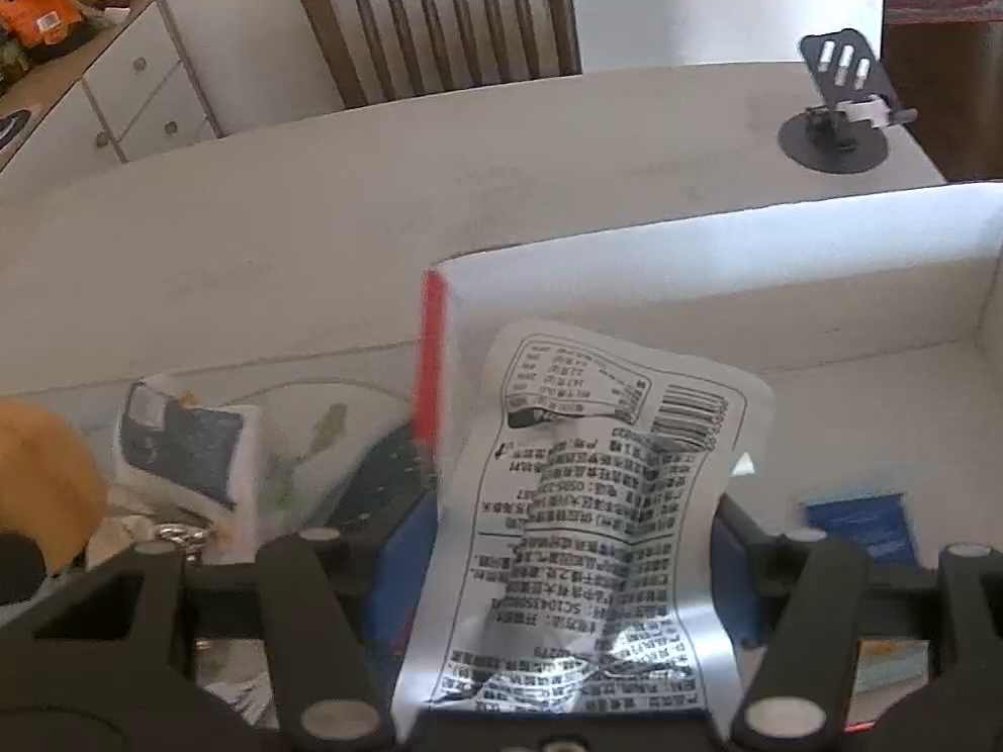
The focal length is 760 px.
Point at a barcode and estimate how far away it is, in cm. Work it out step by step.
Position in the image: (686, 418)
Edge pixels: (659, 407), (720, 428)
Apparent span = √((720 − 659)² + (428 − 407)²) = 65 px
Physical span ≈ 1.3 cm
Depth = focal length × physical span ÷ apparent span = 760 × 1.3 ÷ 65 = 15.2 cm
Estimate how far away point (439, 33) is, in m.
1.222
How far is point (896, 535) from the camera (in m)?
0.298
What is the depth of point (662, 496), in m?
0.134
